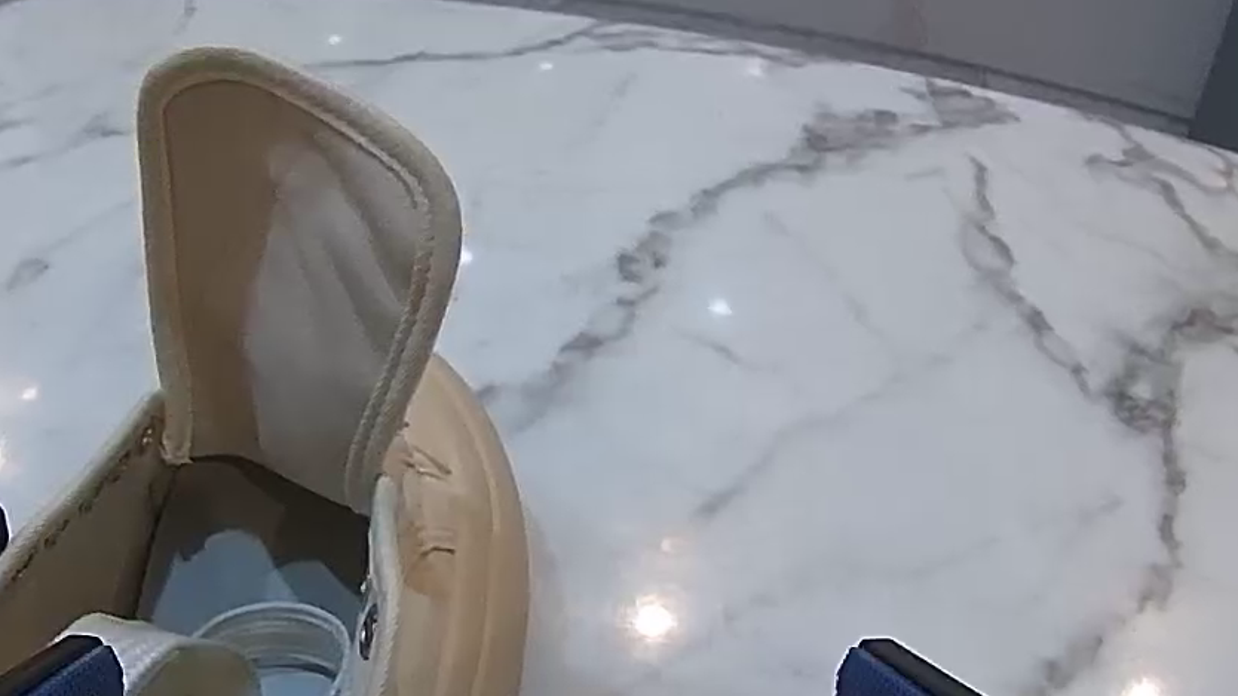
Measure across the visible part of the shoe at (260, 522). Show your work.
Actual size ≈ 10.5 cm
Opposite edges: (95, 461), (526, 621)
Apparent size = √((526 - 95)² + (621 - 461)²) = 460 px
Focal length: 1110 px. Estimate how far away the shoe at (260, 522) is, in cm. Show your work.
Depth = focal length × actual size / apparent size = 1110 × 10.5 / 460 = 25.3 cm
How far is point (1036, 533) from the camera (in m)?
0.313
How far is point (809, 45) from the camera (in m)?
1.473
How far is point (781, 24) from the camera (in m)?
1.465
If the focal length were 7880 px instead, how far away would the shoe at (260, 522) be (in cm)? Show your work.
Depth = focal length × actual size / apparent size = 7880 × 10.5 / 460 = 179.9 cm
